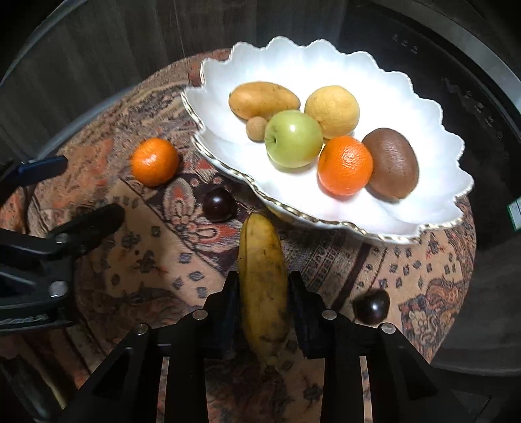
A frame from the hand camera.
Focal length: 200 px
Does the small dark fruit at (219, 206) surpass 1 cm in width? True or false?
true
Planning a pinch grasp on the banana: how wide is it?
around 2.6 cm
The banana or the patterned cloth, farther from camera?
the patterned cloth
